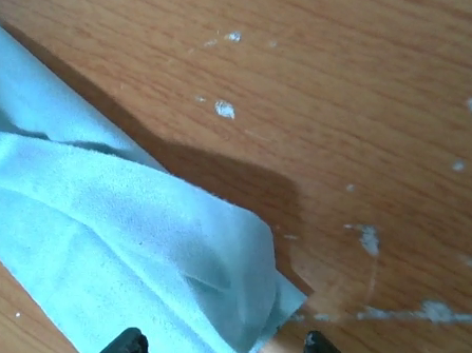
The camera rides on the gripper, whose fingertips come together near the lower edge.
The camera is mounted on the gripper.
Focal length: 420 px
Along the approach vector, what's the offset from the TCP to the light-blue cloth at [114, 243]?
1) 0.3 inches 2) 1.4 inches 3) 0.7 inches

2) 1.4 inches

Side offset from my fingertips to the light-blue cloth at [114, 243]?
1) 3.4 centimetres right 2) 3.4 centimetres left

2) 3.4 centimetres left

